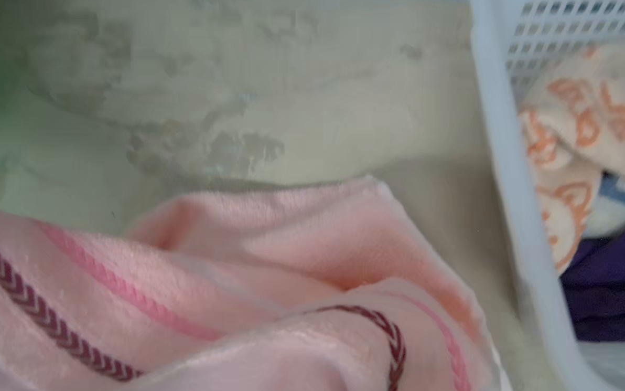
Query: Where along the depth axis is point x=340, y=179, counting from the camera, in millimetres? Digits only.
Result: 290
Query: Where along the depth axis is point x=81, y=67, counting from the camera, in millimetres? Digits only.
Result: 362
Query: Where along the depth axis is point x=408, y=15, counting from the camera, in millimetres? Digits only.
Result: 352
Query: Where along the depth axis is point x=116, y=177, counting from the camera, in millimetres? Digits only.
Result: 313
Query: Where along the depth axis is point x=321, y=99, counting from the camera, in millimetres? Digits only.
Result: 323
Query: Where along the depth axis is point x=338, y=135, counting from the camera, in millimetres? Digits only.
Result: 307
